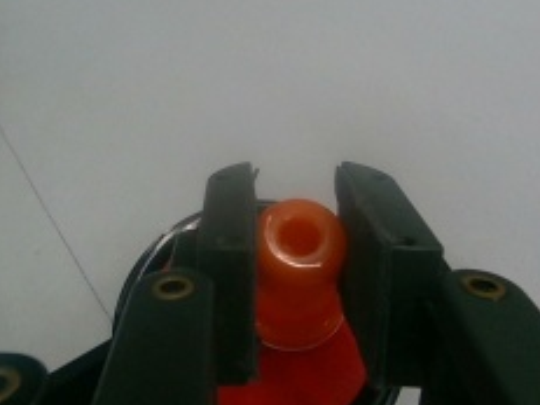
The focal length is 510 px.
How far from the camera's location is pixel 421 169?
0.165 m

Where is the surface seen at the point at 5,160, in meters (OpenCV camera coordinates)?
(-0.087, -0.014, 0.163)

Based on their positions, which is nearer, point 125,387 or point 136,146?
point 125,387

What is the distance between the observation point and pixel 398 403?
11.3cm

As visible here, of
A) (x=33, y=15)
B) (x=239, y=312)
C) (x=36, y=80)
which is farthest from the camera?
(x=33, y=15)

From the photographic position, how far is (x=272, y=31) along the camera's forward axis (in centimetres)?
20.6

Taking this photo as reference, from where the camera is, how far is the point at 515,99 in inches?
7.30

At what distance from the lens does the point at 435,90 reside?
187 millimetres

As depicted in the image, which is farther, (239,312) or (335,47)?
(335,47)

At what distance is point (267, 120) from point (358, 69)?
0.147 ft

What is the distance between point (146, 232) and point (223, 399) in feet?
0.202

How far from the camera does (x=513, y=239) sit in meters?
0.149

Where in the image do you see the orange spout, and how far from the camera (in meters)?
[298, 275], 0.091 meters

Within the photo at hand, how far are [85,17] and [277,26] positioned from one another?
0.082 m

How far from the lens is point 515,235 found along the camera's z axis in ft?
0.494

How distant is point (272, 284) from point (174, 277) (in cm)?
2.6

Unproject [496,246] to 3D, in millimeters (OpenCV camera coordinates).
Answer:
(65, 13, 148)

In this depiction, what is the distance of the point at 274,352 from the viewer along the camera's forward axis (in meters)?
0.097
